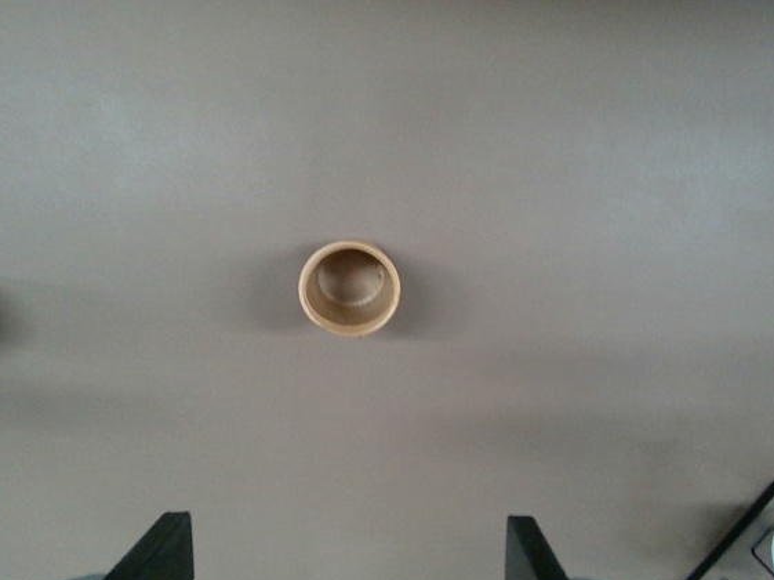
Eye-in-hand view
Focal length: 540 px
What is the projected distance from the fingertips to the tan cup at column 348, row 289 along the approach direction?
I'd say 40.5 cm.

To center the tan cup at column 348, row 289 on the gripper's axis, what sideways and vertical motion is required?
It's 2.9 cm left and 6.0 cm up in the gripper's frame.

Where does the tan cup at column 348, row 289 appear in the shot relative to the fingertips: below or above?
The tan cup at column 348, row 289 appears above the fingertips in the shot.

